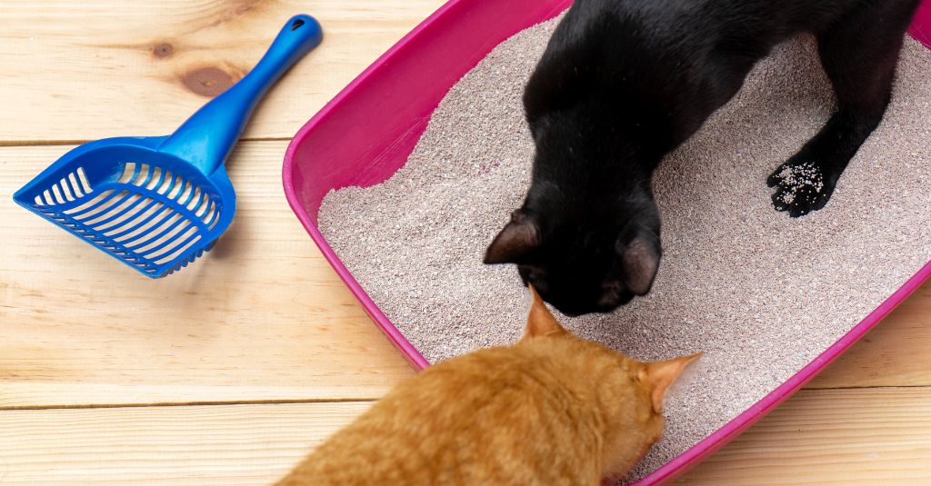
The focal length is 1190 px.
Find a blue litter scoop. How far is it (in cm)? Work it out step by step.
Location: (164, 174)
Endpoints: (77, 235), (320, 40)
Size in the image = √((320 - 77)² + (235 - 40)²) = 312 px
Real size ≈ 23.0 cm
Distance from the camera = focal length · real size / size in the image = 1190 · 23.0 / 312 = 87.7 cm
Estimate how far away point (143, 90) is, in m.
0.93
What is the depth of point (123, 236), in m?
0.87
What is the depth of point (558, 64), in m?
0.80
